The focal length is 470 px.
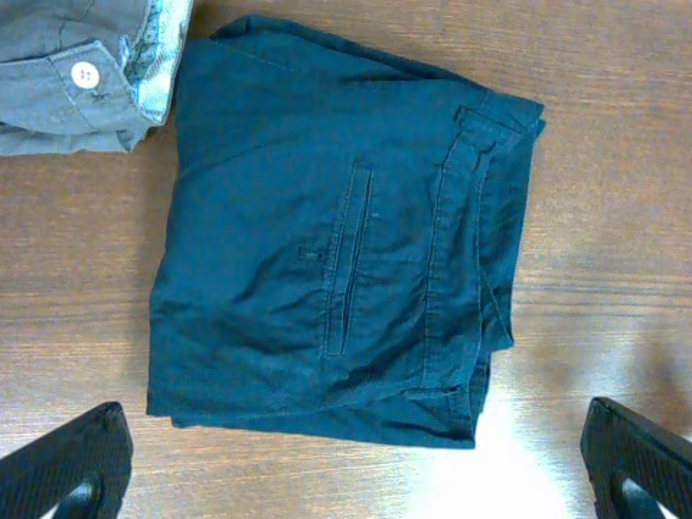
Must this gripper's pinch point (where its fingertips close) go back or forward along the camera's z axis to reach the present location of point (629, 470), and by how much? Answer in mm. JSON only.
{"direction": "back", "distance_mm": 17}

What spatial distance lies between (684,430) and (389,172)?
13.54 inches

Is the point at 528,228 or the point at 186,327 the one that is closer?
the point at 186,327

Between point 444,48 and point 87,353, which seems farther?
point 444,48

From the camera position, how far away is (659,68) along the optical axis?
398 millimetres

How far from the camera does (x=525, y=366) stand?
1.234 feet

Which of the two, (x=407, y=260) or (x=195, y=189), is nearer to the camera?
(x=195, y=189)

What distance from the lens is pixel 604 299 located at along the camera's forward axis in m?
0.387

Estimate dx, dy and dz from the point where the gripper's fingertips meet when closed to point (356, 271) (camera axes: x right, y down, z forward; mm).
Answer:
(6, -25, 236)

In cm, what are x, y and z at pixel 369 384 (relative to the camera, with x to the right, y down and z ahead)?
(1.7, 8.6, 32.2)

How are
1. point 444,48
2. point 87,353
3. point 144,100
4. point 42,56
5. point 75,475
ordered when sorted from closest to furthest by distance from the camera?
point 75,475
point 42,56
point 144,100
point 87,353
point 444,48

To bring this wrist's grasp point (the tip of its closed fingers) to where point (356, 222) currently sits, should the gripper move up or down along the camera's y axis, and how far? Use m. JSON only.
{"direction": "up", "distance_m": 0.060}

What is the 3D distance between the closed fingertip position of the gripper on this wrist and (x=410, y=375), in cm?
24.0

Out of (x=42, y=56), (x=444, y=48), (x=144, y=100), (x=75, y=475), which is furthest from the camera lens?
(x=444, y=48)

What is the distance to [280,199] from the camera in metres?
0.314

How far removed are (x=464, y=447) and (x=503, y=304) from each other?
0.112 meters

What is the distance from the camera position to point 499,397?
373 millimetres

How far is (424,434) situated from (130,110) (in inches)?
11.83

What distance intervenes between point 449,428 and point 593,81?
1.023ft

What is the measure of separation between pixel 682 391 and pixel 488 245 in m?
0.227

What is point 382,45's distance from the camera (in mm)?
365

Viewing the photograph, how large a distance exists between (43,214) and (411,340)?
0.272 metres

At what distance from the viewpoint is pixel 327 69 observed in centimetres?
30.6

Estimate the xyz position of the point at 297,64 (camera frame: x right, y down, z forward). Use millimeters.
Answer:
(-31, -126, 303)

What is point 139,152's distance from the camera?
13.40 inches

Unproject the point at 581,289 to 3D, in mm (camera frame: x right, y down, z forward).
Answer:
(197, 25, 384)

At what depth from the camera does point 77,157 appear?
1.098ft
